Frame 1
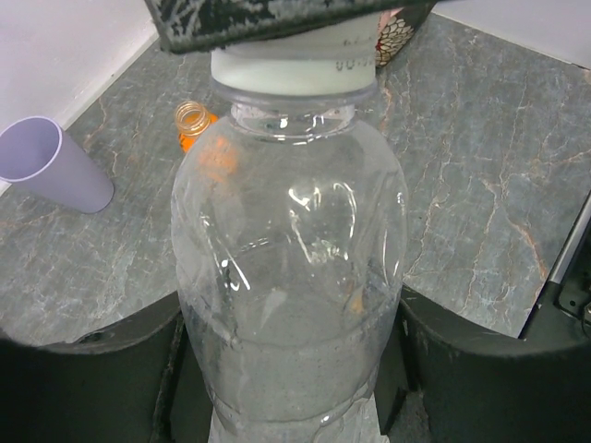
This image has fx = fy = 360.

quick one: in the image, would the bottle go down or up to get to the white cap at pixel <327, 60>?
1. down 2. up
2.
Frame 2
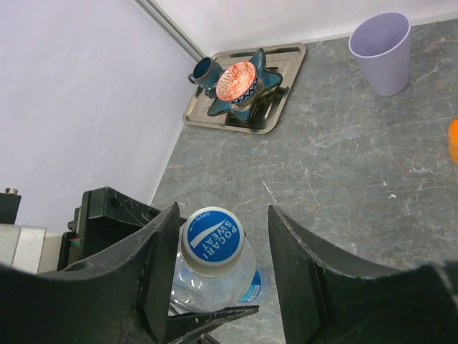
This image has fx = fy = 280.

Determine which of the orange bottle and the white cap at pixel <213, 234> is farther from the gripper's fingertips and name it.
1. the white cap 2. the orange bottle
2.
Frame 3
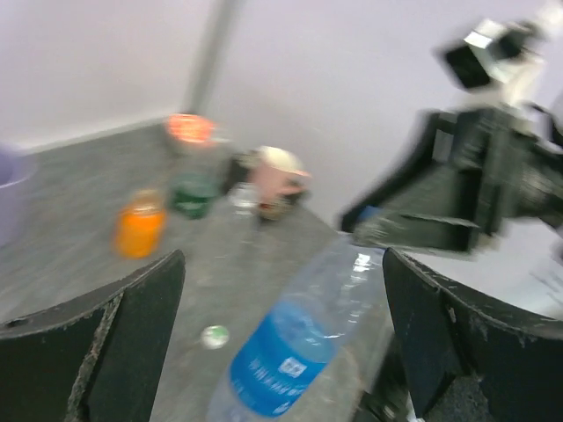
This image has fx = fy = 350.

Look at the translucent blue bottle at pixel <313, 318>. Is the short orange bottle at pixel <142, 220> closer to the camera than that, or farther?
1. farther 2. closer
1.
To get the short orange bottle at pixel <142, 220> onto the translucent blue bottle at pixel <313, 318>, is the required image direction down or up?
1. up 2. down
2.
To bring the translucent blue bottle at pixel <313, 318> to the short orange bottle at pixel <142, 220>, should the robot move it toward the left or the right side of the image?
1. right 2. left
2.
